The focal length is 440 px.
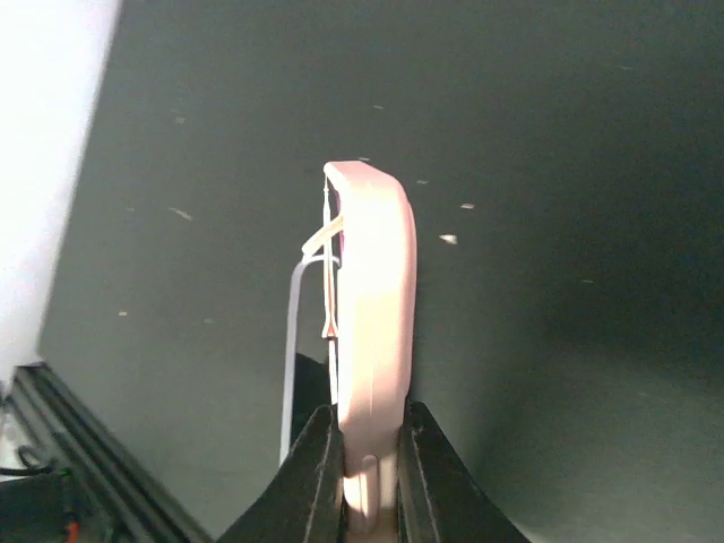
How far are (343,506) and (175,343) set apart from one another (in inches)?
12.82

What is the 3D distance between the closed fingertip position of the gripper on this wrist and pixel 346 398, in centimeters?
2.1

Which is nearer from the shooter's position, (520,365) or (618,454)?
(618,454)

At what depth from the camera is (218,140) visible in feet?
1.245

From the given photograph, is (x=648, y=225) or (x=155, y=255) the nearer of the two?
(x=648, y=225)

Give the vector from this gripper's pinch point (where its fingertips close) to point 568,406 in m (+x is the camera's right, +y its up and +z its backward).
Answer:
(0.081, -0.020, -0.078)

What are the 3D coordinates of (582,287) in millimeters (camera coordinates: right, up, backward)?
(90, -6, -177)

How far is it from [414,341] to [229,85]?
29.0 cm

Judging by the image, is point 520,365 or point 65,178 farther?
point 65,178

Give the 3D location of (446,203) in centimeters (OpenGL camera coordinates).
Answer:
(4.5, 3.5, -22.4)

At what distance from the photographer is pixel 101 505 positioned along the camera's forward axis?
391 millimetres

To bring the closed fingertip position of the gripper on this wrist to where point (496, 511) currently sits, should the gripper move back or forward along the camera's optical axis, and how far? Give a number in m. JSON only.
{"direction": "back", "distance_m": 0.042}

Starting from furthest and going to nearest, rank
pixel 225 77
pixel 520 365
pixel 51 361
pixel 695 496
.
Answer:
1. pixel 51 361
2. pixel 225 77
3. pixel 520 365
4. pixel 695 496

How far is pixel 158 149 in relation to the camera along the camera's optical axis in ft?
1.487

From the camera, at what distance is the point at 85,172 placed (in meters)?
0.595

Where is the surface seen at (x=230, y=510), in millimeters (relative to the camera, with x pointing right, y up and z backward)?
(-85, -159, -293)

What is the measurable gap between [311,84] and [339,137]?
0.057 meters

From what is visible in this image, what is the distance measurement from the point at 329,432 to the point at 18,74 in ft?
2.489

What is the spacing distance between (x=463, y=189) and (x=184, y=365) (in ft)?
0.864

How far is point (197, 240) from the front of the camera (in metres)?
0.376

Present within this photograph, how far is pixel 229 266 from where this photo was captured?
0.338 meters

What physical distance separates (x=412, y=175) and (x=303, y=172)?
0.090 metres

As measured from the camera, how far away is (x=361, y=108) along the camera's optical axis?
27.4 centimetres

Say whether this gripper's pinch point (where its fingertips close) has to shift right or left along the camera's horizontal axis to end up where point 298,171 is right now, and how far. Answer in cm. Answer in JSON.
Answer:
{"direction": "left", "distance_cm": 4.3}

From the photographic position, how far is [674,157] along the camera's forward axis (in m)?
0.164

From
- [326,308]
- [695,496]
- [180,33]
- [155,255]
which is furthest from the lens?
[180,33]

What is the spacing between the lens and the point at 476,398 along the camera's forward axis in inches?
7.79
